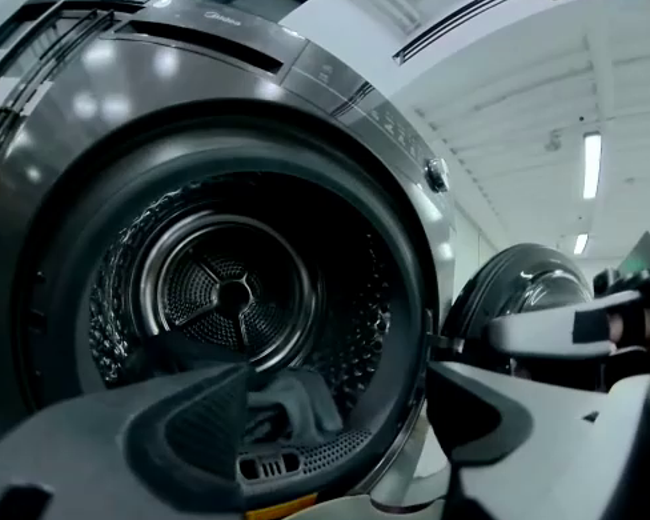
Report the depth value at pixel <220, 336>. Roughly 53.6 cm
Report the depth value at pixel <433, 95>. Roughly 155.0 cm
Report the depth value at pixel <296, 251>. Roughly 65.7 cm
